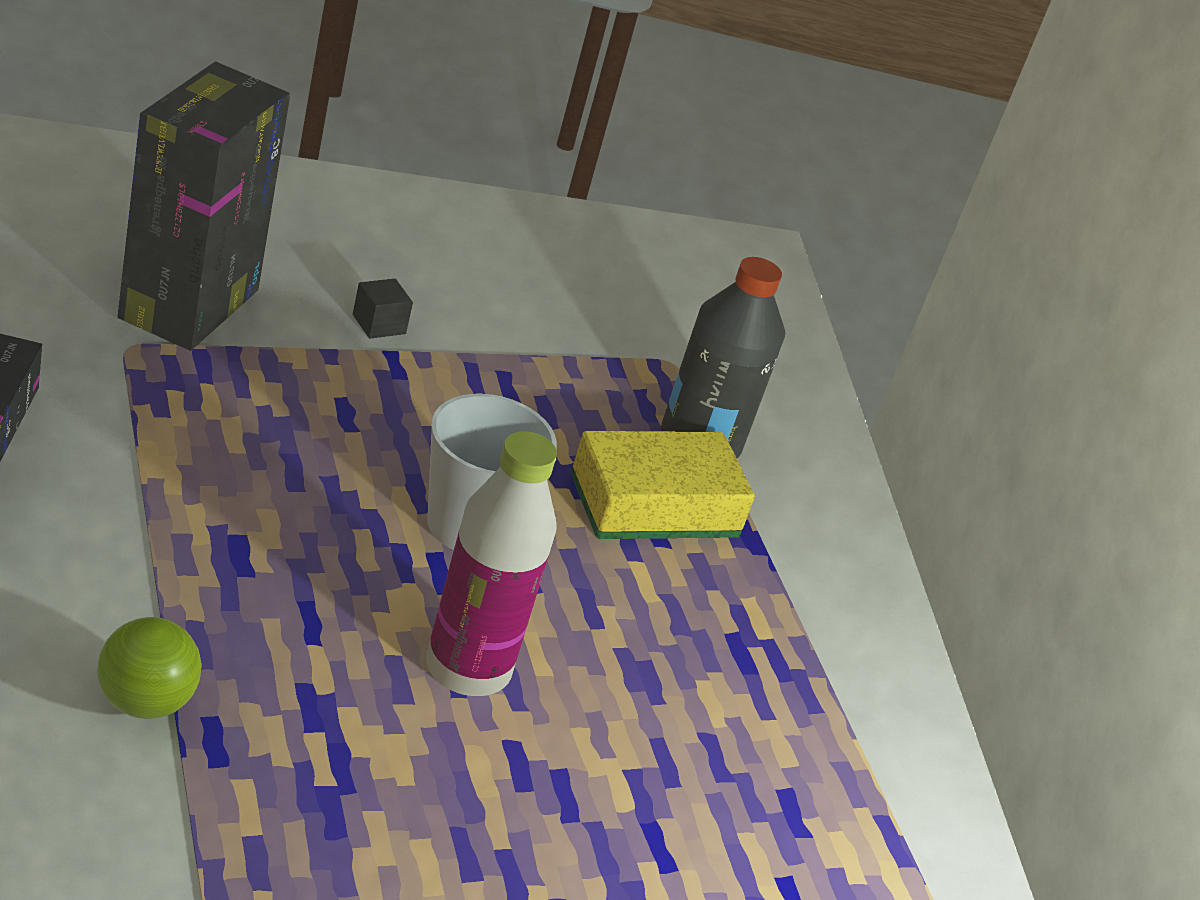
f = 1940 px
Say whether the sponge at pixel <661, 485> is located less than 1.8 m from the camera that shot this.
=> Yes
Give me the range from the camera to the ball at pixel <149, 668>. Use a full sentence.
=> From the viewpoint of this photo, the ball at pixel <149, 668> is 1.1 m away.
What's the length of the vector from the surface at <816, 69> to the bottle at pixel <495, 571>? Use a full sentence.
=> Taking depth into account, the surface at <816, 69> and the bottle at pixel <495, 571> are 2.6 m apart.
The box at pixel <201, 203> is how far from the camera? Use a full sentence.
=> In this image, the depth of the box at pixel <201, 203> is roughly 1.3 m.
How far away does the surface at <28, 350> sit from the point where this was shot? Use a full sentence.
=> Relative to the camera, the surface at <28, 350> sits at a depth of 1.3 m.
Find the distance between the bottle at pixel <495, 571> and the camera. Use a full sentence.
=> The range from the camera to the bottle at pixel <495, 571> is 1.1 m.
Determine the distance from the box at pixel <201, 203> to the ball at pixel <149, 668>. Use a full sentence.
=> The box at pixel <201, 203> and the ball at pixel <149, 668> sit about 0.4 m from each other.
